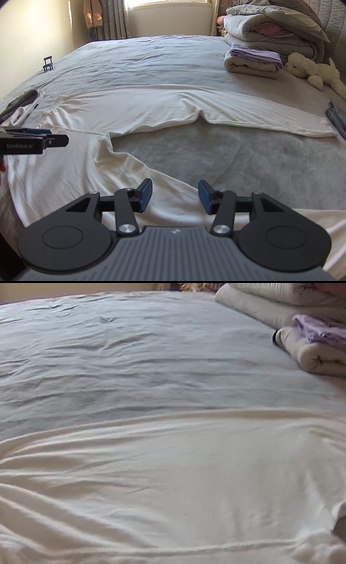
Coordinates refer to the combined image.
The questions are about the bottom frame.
Estimate how far from the lens the white trousers seen at (x=164, y=495) is. In cm, please.
23.8 cm.

Compare the depth of the spot at pixel (x=229, y=515) and the wide bed seen at (x=105, y=357). Which is farther?
The wide bed seen at (x=105, y=357).

Need depth of the spot at pixel (x=192, y=476) from the camera. In cm, please.
25.9 cm.

